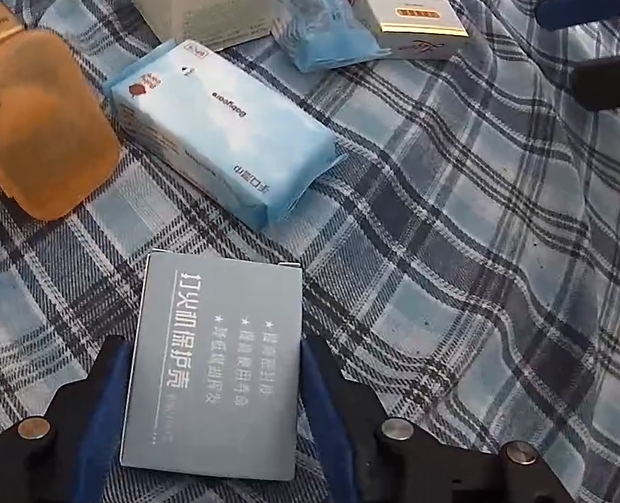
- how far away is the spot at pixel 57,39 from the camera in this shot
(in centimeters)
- 10.9 cm
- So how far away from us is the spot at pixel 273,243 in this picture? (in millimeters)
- 144 mm
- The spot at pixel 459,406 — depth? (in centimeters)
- 14.2 cm
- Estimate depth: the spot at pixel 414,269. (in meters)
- 0.161 m
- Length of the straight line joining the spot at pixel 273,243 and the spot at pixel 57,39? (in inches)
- 3.9 in
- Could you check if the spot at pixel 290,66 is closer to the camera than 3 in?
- no
